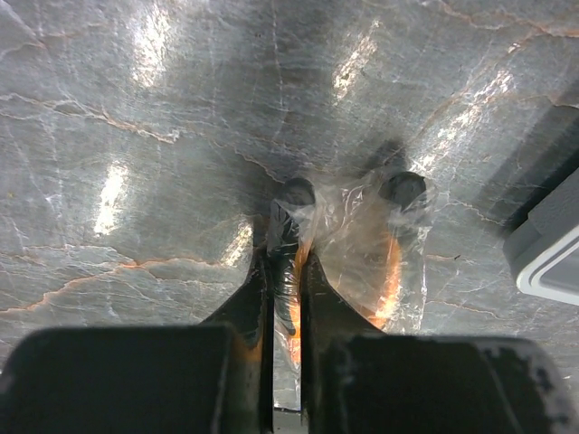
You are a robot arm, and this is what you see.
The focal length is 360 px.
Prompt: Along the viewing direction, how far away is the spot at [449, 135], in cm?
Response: about 11.5 cm

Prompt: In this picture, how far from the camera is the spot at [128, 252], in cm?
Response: about 14.2 cm

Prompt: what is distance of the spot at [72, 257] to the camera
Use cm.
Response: about 14.2 cm

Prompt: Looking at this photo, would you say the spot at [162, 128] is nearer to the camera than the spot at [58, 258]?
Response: yes

